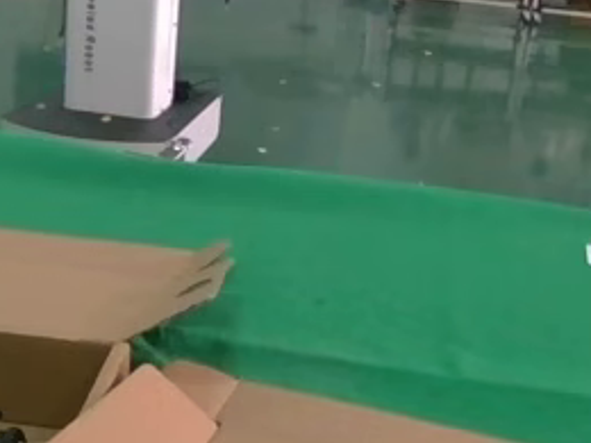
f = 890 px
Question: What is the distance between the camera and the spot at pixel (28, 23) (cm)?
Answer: about 479.3 cm

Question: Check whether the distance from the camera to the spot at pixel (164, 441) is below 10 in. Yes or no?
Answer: no

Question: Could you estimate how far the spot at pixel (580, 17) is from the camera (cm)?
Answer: about 588.2 cm

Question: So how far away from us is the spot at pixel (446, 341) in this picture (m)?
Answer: about 0.578 m

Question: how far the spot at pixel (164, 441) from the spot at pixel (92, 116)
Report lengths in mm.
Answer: about 2258 mm

